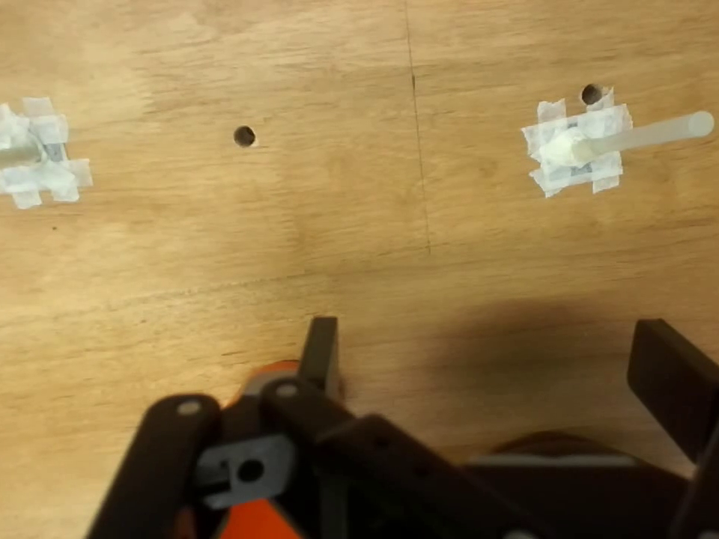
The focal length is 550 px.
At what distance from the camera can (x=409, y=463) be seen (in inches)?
3.40

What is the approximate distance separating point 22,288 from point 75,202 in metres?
0.056

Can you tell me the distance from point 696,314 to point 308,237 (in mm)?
202

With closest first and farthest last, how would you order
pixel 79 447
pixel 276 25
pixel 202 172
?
pixel 276 25
pixel 202 172
pixel 79 447

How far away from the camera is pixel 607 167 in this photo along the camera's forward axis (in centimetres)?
25.5

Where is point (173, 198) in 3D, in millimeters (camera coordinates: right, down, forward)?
(-90, -35, 269)

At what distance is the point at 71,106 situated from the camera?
0.258 metres

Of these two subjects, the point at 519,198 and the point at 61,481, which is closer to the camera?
the point at 519,198

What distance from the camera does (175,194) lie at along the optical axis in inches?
10.58

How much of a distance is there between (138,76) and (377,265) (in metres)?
0.140

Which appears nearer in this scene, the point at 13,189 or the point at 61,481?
the point at 13,189

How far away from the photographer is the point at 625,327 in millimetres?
280

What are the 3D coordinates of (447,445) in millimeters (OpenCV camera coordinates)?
(49, 99, 306)

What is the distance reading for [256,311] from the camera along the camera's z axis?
28.6 cm

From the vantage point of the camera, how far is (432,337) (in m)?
0.286

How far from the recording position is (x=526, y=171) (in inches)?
10.15

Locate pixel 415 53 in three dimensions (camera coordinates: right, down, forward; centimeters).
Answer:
(2.5, -9.6, 24.4)

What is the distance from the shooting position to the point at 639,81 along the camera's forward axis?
0.798 feet

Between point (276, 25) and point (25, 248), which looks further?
point (25, 248)

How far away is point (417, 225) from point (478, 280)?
0.042 meters

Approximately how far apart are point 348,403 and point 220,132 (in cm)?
15.5

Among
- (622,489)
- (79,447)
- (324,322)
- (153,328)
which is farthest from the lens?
(79,447)
